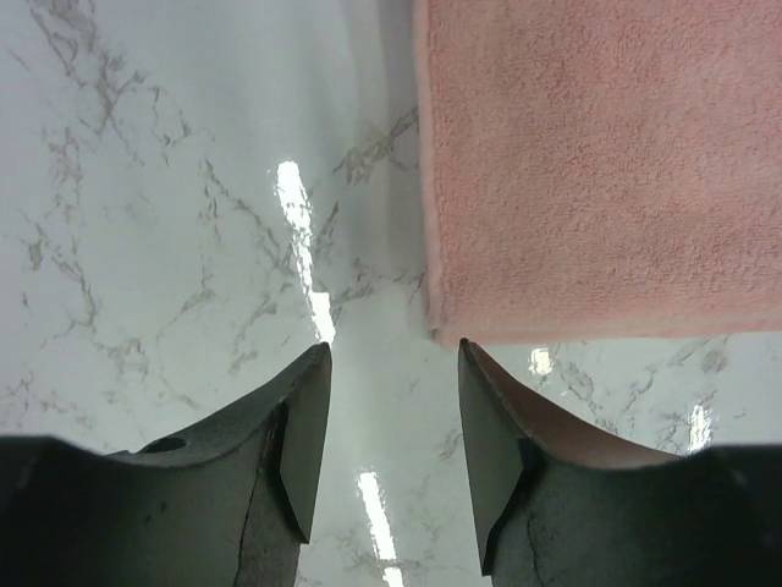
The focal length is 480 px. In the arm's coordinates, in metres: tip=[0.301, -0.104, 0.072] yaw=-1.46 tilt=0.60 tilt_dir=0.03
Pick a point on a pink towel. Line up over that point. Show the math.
Pink towel: pixel (601, 164)
Where the gripper would land: (386, 298)
Error right in the picture ≈ 0.077 m
Error up in the picture ≈ 0.056 m
Picture right, in the arm's axes = (cos(yaw), sin(yaw)) = (cos(-1.46), sin(-1.46)) = (0.111, -0.994)
Picture up, in the arm's axes = (-sin(yaw), cos(yaw)) = (0.994, 0.111)
Move = error right × picture right + error up × picture up = 0.077 × (0.111, -0.994) + 0.056 × (0.994, 0.111) = (0.064, -0.070) m
Target = tip + move = (0.301, -0.104) + (0.064, -0.070) = (0.365, -0.174) m
Length of the move = √(0.064² + (-0.070)²) = 0.095 m
Lined up before moving (within 0.02 m)? 0.095 ≥ 0.02, so no
